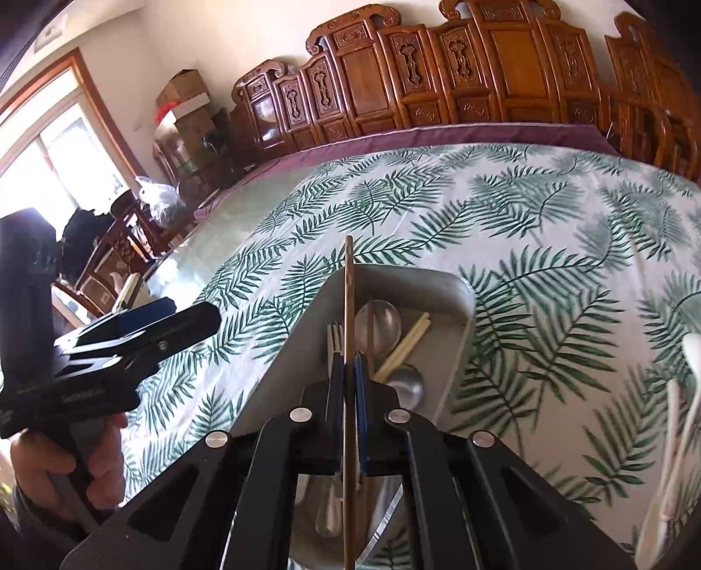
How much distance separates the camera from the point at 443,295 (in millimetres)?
199

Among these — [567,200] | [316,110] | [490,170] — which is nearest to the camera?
[567,200]

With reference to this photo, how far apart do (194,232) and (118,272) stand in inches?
31.80

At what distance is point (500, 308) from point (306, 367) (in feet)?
0.567

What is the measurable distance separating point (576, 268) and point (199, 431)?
1.389 feet

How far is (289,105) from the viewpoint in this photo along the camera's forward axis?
124.3 centimetres

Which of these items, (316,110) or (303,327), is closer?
(303,327)

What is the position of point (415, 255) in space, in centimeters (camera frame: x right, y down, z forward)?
(7.4, -4.5, 29.0)

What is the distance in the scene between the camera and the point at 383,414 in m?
0.084

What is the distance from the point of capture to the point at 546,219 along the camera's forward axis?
0.249m

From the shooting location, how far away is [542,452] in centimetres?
12.1

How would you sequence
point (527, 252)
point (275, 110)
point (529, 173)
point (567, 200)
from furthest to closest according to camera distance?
point (275, 110) > point (529, 173) > point (567, 200) > point (527, 252)

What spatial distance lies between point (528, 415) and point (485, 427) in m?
0.033

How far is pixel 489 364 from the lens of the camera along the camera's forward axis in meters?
0.182

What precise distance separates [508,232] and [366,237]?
0.586ft

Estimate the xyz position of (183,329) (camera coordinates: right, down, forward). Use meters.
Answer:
(-0.081, 0.016, 0.114)

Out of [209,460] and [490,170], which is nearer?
[209,460]

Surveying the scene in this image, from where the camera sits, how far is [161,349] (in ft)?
0.337

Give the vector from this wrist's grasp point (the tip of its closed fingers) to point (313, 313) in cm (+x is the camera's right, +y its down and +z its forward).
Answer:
(-3.0, -2.3, 8.9)

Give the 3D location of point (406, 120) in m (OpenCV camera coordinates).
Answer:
(0.260, -0.789, 1.012)

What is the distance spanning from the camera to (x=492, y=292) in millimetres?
221

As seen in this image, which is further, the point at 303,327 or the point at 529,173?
the point at 529,173

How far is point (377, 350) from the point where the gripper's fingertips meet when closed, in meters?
0.091

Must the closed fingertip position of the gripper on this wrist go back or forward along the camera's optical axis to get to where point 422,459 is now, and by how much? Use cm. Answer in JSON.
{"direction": "back", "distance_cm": 6.9}

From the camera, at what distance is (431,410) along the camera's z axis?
0.174 meters

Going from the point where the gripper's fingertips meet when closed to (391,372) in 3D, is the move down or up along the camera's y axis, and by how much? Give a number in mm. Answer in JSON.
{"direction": "down", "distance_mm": 23}

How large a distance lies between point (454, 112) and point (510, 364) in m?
1.126
